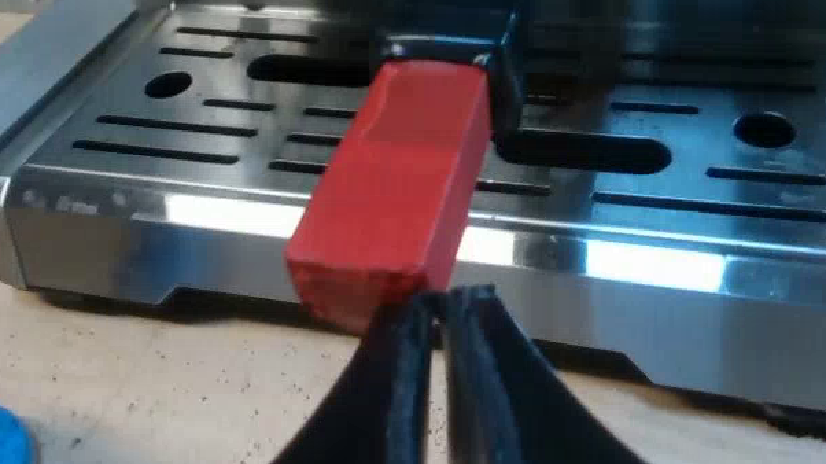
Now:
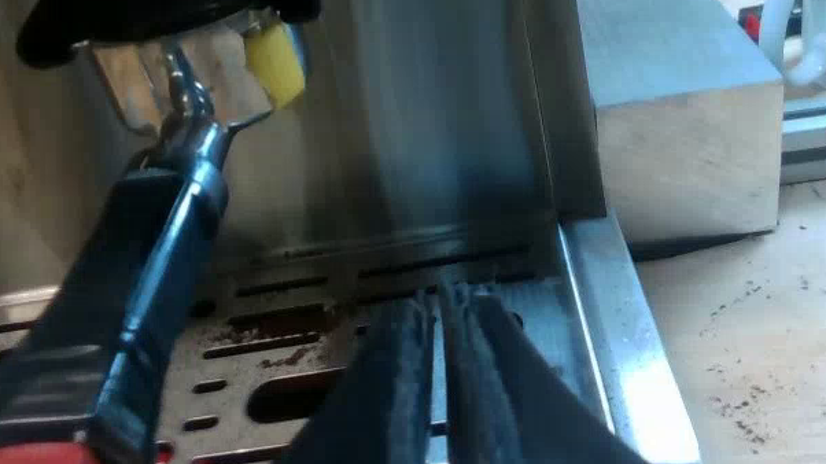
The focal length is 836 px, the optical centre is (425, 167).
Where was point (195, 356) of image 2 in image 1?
hidden
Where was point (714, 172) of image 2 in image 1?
out of view
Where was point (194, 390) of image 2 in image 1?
hidden
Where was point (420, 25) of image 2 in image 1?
out of view
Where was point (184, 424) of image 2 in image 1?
hidden
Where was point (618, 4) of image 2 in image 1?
out of view
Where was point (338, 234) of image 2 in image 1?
[602, 12]
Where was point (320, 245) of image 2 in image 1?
[580, 20]
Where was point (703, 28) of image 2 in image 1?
out of view
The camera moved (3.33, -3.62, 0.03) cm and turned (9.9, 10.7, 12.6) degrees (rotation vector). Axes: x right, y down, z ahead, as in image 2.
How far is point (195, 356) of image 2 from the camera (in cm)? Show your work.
Same point in image 1: hidden, so can't triangulate
Depth ≈ 30.2 cm
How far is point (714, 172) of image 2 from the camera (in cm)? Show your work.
Same point in image 1: out of view, so can't triangulate
Depth ≈ 36.4 cm
